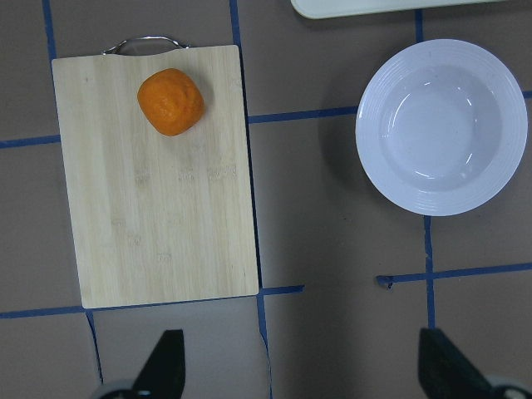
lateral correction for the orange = Left 12.4 cm
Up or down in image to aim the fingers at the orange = Up
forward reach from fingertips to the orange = 28.4 cm
